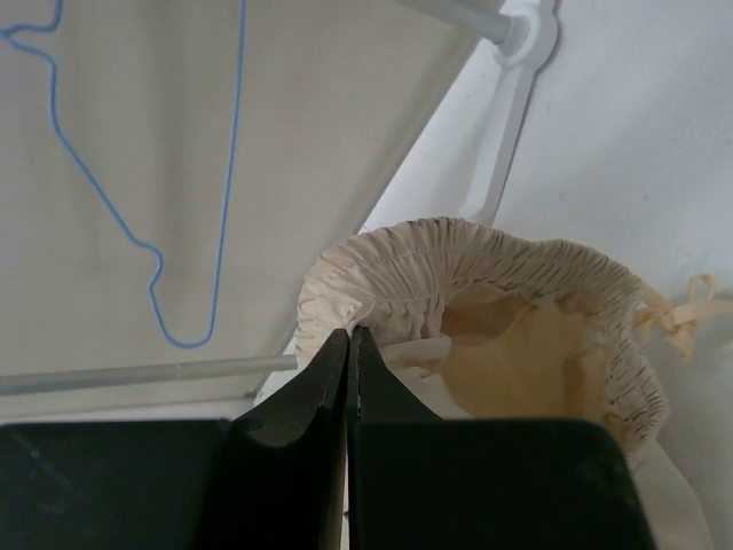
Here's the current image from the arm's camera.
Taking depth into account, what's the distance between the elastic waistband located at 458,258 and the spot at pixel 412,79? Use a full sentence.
Taking depth into account, the elastic waistband located at 458,258 and the spot at pixel 412,79 are 425 mm apart.
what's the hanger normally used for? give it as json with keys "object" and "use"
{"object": "hanger", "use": "hanging up clothes"}
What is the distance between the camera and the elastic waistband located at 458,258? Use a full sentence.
The camera is separated from the elastic waistband located at 458,258 by 179 mm.
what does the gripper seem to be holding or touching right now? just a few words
looks like the gathered fabric edge
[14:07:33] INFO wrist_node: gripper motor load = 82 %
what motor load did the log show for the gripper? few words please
82 %
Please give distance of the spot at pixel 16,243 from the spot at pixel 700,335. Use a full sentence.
Between the spot at pixel 16,243 and the spot at pixel 700,335, the distance is 713 mm.
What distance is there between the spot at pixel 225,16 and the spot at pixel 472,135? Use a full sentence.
The spot at pixel 225,16 and the spot at pixel 472,135 are 281 mm apart.
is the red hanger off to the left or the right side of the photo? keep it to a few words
left side, but it's blue, not red
